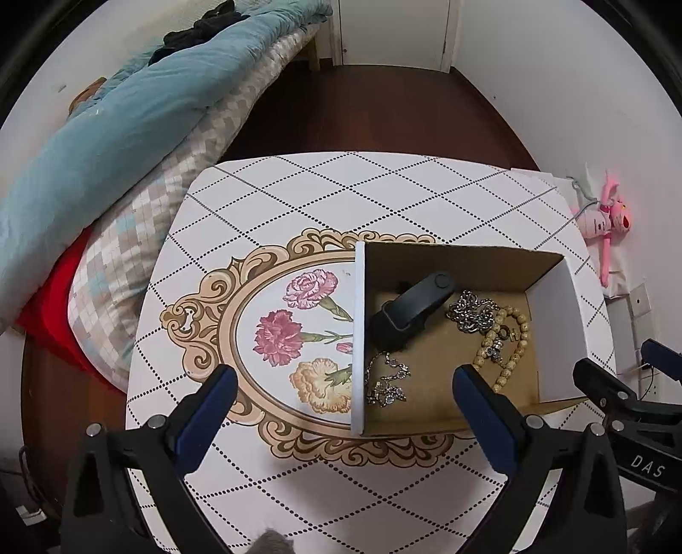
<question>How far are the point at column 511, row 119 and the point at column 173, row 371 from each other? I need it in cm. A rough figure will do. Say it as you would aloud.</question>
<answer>One hundred fifty-five centimetres.</answer>
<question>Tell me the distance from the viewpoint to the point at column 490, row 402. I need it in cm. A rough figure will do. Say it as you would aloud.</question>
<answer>Eight centimetres.</answer>
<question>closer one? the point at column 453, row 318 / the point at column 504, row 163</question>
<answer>The point at column 453, row 318.</answer>
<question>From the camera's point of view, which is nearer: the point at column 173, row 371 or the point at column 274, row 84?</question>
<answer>The point at column 173, row 371.</answer>
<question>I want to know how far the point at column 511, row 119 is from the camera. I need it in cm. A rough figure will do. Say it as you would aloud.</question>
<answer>Ninety-one centimetres.</answer>
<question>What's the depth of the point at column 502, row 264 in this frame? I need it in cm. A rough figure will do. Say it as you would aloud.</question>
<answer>Seventeen centimetres.</answer>
